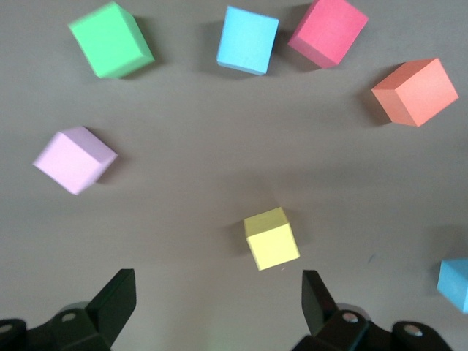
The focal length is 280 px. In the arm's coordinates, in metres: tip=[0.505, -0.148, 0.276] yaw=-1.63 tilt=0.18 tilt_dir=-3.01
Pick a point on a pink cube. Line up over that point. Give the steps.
Pink cube: pixel (75, 157)
Where the gripper would land: (223, 170)
Gap right in the picture ≈ -0.189 m
Gap up in the picture ≈ 0.038 m
Picture right, in the arm's axes = (cos(yaw), sin(yaw)) = (cos(-1.63), sin(-1.63)) = (-0.059, -0.998)
Picture up, in the arm's axes = (-sin(yaw), cos(yaw)) = (0.998, -0.059)
Move = gap right × picture right + gap up × picture up = -0.189 × (-0.059, -0.998) + 0.038 × (0.998, -0.059) = (0.049, 0.186) m
Target = tip + move = (0.505, -0.148) + (0.049, 0.186) = (0.554, 0.038) m
Length of the move = √(0.049² + 0.186²) = 0.192 m
Lined up before moving (within 0.02 m)? 0.192 ≥ 0.02, so no
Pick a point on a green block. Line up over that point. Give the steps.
Green block: pixel (107, 34)
Where the gripper would land: (223, 170)
Gap right in the picture ≈ -0.126 m
Gap up in the picture ≈ 0.180 m
Picture right, in the arm's axes = (cos(yaw), sin(yaw)) = (cos(-1.63), sin(-1.63)) = (-0.059, -0.998)
Picture up, in the arm's axes = (-sin(yaw), cos(yaw)) = (0.998, -0.059)
Move = gap right × picture right + gap up × picture up = -0.126 × (-0.059, -0.998) + 0.180 × (0.998, -0.059) = (0.187, 0.115) m
Target = tip + move = (0.505, -0.148) + (0.187, 0.115) = (0.692, -0.033) m
Length of the move = √(0.187² + 0.115²) = 0.220 m
Lined up before moving (within 0.02 m)? 0.220 ≥ 0.02, so no
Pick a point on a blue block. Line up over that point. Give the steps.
Blue block: pixel (249, 32)
Where the gripper would land: (223, 170)
Gap right in the picture ≈ 0.036 m
Gap up in the picture ≈ 0.180 m
Picture right, in the arm's axes = (cos(yaw), sin(yaw)) = (cos(-1.63), sin(-1.63)) = (-0.059, -0.998)
Picture up, in the arm's axes = (-sin(yaw), cos(yaw)) = (0.998, -0.059)
Move = gap right × picture right + gap up × picture up = 0.036 × (-0.059, -0.998) + 0.180 × (0.998, -0.059) = (0.178, -0.047) m
Target = tip + move = (0.505, -0.148) + (0.178, -0.047) = (0.683, -0.195) m
Length of the move = √(0.178² + (-0.047)²) = 0.184 m
Lined up before moving (within 0.02 m)? 0.184 ≥ 0.02, so no
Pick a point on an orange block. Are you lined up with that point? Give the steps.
Orange block: pixel (418, 91)
Where the gripper would land: (223, 170)
Gap right in the picture ≈ 0.248 m
Gap up in the picture ≈ 0.112 m
Picture right, in the arm's axes = (cos(yaw), sin(yaw)) = (cos(-1.63), sin(-1.63)) = (-0.059, -0.998)
Picture up, in the arm's axes = (-sin(yaw), cos(yaw)) = (0.998, -0.059)
Move = gap right × picture right + gap up × picture up = 0.248 × (-0.059, -0.998) + 0.112 × (0.998, -0.059) = (0.097, -0.254) m
Target = tip + move = (0.505, -0.148) + (0.097, -0.254) = (0.602, -0.402) m
Length of the move = √(0.097² + (-0.254)²) = 0.272 m
Lined up (within 0.02 m)? 0.272 ≥ 0.02, so no
